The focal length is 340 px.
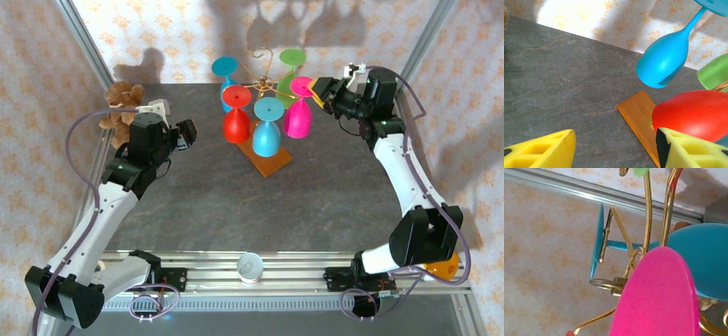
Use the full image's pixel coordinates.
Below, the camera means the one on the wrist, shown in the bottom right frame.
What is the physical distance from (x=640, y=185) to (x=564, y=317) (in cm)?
37.1

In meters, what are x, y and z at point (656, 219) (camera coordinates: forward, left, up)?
(0.930, -0.113, 0.089)

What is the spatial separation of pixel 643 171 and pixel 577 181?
0.740 metres

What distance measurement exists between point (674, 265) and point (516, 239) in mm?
791

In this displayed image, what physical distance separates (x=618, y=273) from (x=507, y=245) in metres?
0.278

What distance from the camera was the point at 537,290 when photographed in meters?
0.833

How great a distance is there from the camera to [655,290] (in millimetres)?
107

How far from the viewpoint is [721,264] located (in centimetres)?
31.3

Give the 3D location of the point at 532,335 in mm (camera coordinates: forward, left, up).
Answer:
(812, 190, -192)

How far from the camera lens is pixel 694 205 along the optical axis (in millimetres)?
889

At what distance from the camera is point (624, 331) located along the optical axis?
0.128 metres

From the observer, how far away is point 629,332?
0.124m

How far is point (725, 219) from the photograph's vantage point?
0.765 metres

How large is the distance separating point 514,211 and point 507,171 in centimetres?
9.6

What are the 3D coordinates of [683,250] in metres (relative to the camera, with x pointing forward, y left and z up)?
(0.322, -0.066, 0.002)

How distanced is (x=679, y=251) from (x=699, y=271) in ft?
0.091

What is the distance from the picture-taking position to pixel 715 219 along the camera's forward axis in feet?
2.677

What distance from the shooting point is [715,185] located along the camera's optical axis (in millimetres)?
754
